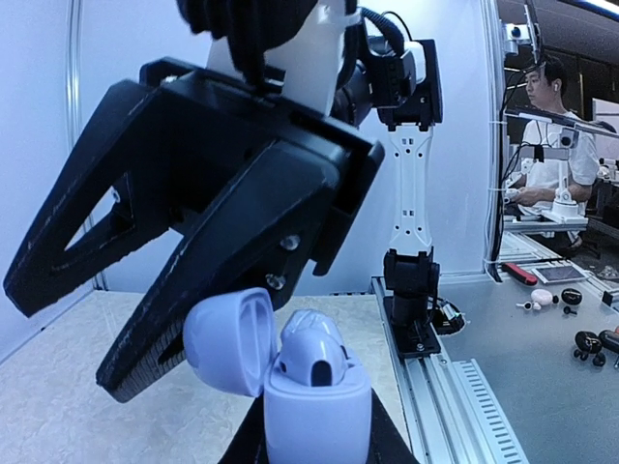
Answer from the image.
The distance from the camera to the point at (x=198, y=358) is 7.0 centimeters.
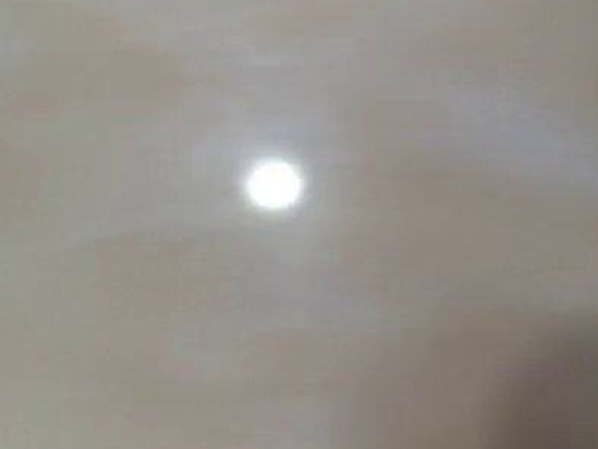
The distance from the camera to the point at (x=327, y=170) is 10.6 centimeters.
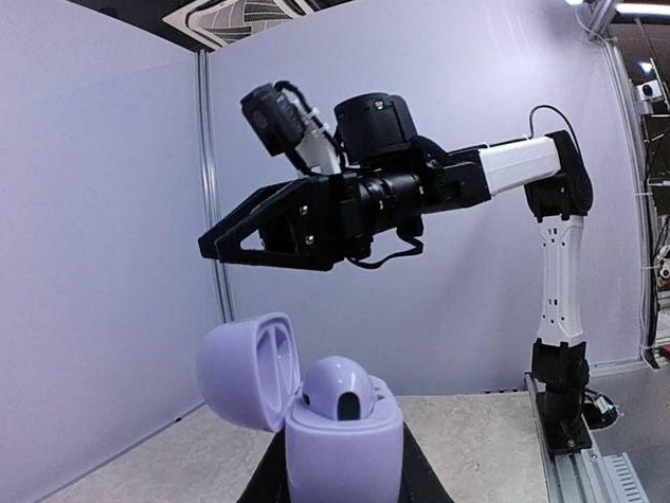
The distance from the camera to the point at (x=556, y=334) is 47.5 centimeters.
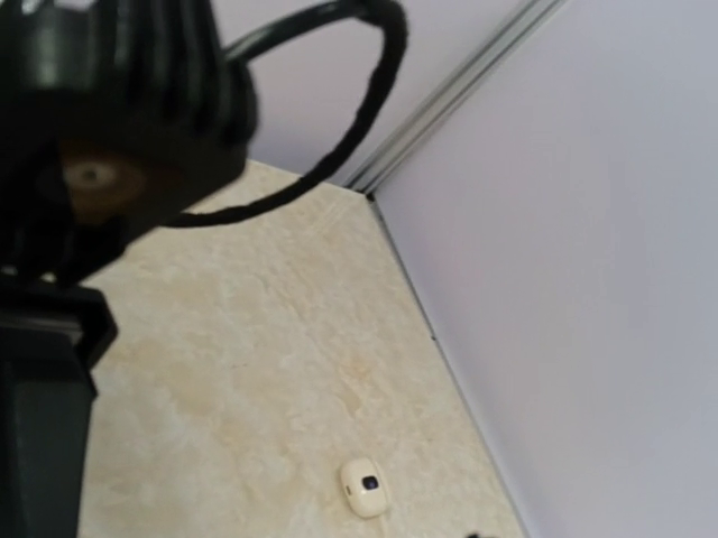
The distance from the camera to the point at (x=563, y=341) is 65.7 centimeters.
